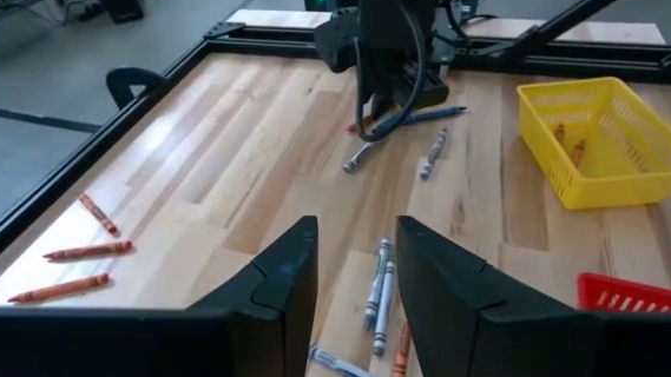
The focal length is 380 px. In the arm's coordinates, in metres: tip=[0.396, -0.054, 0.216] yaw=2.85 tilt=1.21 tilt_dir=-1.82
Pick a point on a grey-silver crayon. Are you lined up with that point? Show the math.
Grey-silver crayon: pixel (385, 247)
Where the gripper would land if lowered straight down: below the image
Error right in the image ≈ 0.024 m
Error up in the image ≈ 0.156 m
Image right, in the arm's axes = (cos(yaw), sin(yaw)) = (cos(2.85), sin(2.85)) = (-0.958, 0.287)
Image up, in the arm's axes = (-sin(yaw), cos(yaw)) = (-0.287, -0.958)
Move = error right * image right + error up * image up = 0.024 * (-0.958, 0.287) + 0.156 * (-0.287, -0.958) = (-0.068, -0.143) m
Goal = tip + move = (0.396, -0.054) + (-0.068, -0.143) = (0.328, -0.197) m
Length of the move = sqrt((-0.068)^2 + (-0.143)^2) = 0.158 m
Lined up (within 0.02 m)? 0.158 >= 0.02, so no
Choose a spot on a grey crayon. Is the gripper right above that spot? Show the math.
Grey crayon: pixel (426, 167)
Where the gripper would land if lowered straight down: below the image
Error right in the image ≈ 0.082 m
Error up in the image ≈ 0.259 m
Image right, in the arm's axes = (cos(yaw), sin(yaw)) = (cos(2.85), sin(2.85)) = (-0.958, 0.287)
Image up, in the arm's axes = (-sin(yaw), cos(yaw)) = (-0.287, -0.958)
Move = error right * image right + error up * image up = 0.082 * (-0.958, 0.287) + 0.259 * (-0.287, -0.958) = (-0.153, -0.225) m
Goal = tip + move = (0.396, -0.054) + (-0.153, -0.225) = (0.243, -0.279) m
Length of the move = sqrt((-0.153)^2 + (-0.225)^2) = 0.272 m
Lined up (within 0.02 m)? 0.272 >= 0.02, so no
